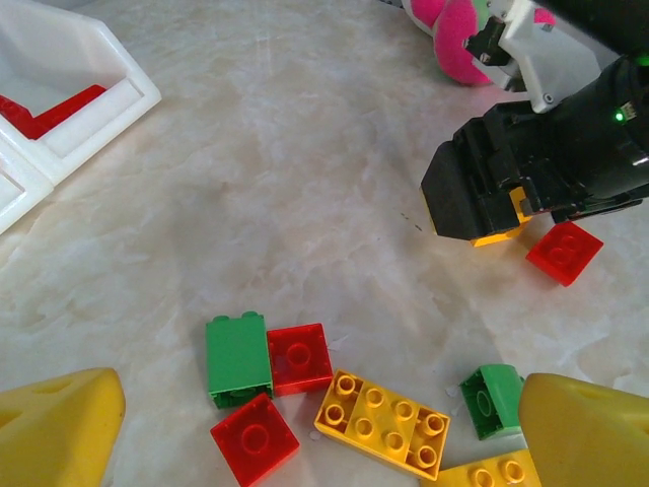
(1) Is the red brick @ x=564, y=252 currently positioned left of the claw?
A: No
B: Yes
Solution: A: No
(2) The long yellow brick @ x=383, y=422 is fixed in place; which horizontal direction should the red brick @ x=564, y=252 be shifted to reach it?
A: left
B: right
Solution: A: left
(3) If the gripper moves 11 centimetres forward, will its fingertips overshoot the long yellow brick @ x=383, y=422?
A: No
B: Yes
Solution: B: Yes
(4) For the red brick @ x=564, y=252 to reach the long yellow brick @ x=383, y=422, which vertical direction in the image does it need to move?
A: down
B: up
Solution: A: down
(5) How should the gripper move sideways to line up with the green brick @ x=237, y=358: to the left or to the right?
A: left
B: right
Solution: A: left
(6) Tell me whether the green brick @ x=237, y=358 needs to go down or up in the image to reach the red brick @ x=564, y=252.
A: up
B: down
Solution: A: up
